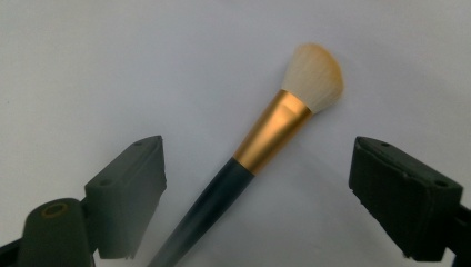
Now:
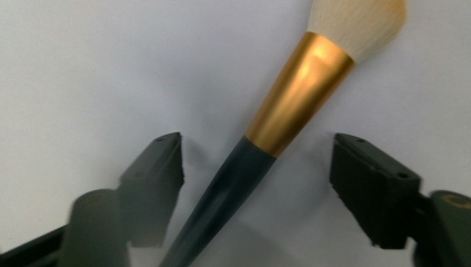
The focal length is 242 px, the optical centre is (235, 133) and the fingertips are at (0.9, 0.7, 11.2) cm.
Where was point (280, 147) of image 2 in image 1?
[257, 168]
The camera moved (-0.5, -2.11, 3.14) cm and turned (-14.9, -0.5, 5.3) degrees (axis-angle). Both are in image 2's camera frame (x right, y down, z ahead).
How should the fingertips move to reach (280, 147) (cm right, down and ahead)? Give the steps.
Same point in image 1: (257, 168)
Lens distortion: small
Without the rotation = (257, 168) rotated by (14.9, 0.5, -5.3) degrees = (259, 103)
Shift in y = 103 − 147 = -44 px
Pixels from centre = 103 − 133 = -30 px
Depth = (focal length × move down − pixels from centre × move ahead) / shift = (242 × (-2.11) − (-30) × 3.14) / (-44) = (-510.62 − (-94.2)) / (-44) = -416.42 / (-44) = 9.5 cm
Right of the camera = (x − centre x) × depth / focal length = (280 − 235) × 9.5 / 242 = 1.8 cm
Down from the camera = (y − centre y) × depth / focal length = (147 − 133) × 9.5 / 242 = 0.5 cm
From the fingertips = (right, down, depth) − fingertips = (1.8, 0.5, 9.5) − (0.9, 0.7, 11.2) = (0.9, -0.2, -1.7) cm
Would the fingertips close on that exact spot? yes
